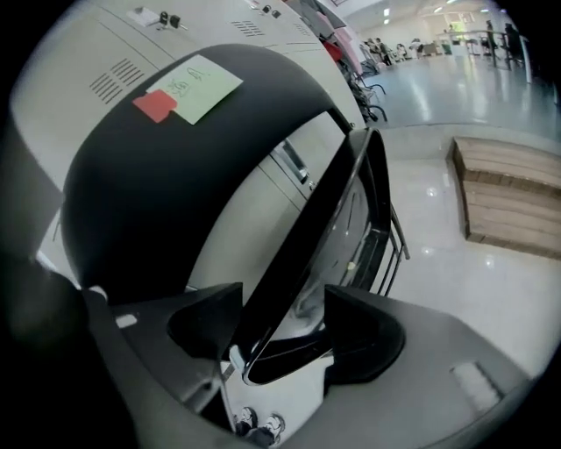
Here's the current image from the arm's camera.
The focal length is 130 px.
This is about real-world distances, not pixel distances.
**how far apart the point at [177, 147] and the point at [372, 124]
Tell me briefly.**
Approximately 140.6 cm.

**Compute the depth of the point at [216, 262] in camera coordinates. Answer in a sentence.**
It's about 17.0 cm away.

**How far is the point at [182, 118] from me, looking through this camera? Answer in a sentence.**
The depth is 8.7 cm.

